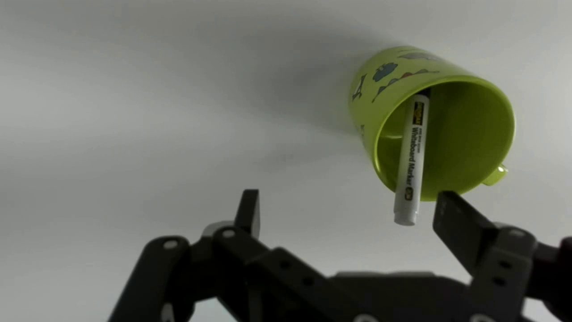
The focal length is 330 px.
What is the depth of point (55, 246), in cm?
36.3
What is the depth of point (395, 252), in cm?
37.3
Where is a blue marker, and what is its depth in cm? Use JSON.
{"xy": [412, 157], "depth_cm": 21.2}
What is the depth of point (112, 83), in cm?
27.3
